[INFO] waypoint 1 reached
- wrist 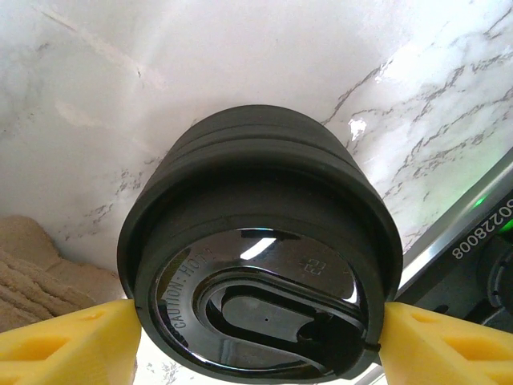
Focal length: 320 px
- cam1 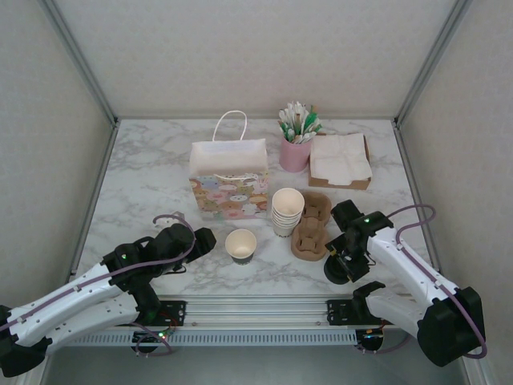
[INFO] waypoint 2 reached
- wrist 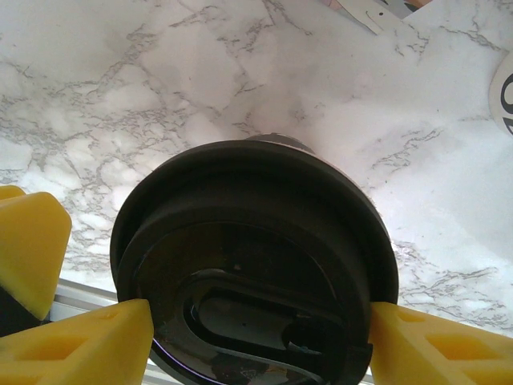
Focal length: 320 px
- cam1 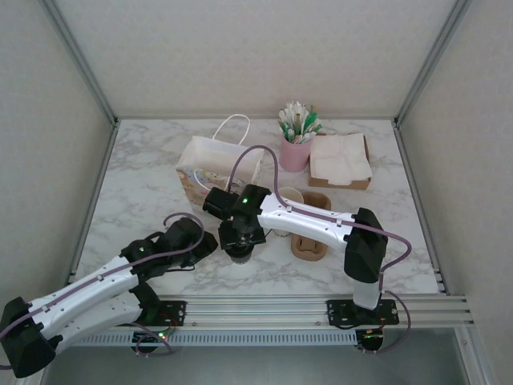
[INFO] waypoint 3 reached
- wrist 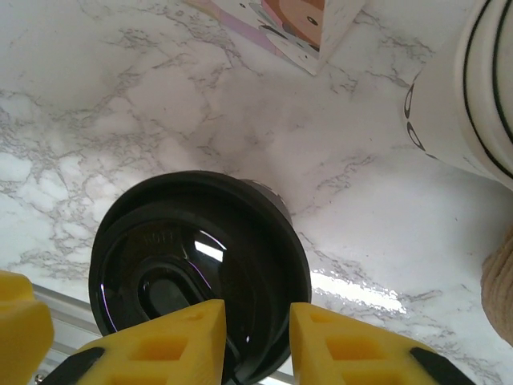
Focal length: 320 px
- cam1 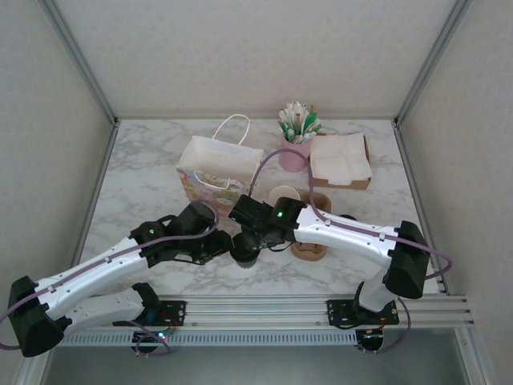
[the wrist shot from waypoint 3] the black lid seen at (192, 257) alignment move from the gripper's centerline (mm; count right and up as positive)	[-21, 9]
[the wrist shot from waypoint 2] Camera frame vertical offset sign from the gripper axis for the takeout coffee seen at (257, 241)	up
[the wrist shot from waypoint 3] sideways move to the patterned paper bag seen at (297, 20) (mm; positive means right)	16
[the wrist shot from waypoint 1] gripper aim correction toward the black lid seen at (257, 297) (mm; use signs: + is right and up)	[0, 10]
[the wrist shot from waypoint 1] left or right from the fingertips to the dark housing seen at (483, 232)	right
